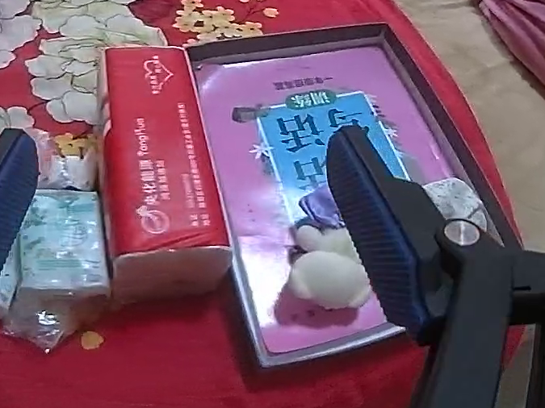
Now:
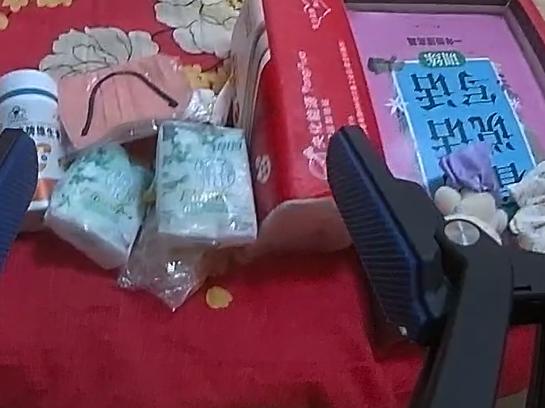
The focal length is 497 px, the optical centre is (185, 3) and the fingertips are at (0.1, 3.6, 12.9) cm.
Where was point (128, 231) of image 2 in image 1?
[6, 287]
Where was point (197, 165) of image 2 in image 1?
[52, 227]
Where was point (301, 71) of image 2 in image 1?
[138, 136]
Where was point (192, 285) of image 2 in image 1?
[64, 330]
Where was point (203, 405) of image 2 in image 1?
out of view
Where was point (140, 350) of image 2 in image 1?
[24, 389]
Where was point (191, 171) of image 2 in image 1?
[46, 233]
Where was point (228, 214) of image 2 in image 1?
[80, 268]
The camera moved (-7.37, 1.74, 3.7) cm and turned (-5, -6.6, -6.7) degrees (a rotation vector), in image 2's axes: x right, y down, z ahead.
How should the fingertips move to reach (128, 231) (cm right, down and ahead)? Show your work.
In image 1: (6, 287)
Lens distortion: too large to triangulate
Depth: about 27.0 cm
Right of the camera: about -3.3 cm
Down from the camera: about 13.5 cm
From the fingertips = (right, down, depth) - fingertips = (-3.3, 13.5, 27.0) - (0.1, 3.6, 12.9) = (-3.4, 9.9, 14.1) cm
Is that point where the fingertips would close? no
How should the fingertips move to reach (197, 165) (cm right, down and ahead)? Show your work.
In image 1: (52, 227)
Lens distortion: too large to triangulate
Depth: about 27.5 cm
Right of the camera: about 0.7 cm
Down from the camera: about 9.3 cm
From the fingertips = (right, down, depth) - fingertips = (0.7, 9.3, 27.5) - (0.1, 3.6, 12.9) = (0.6, 5.7, 14.6) cm
Is that point where the fingertips would close? no
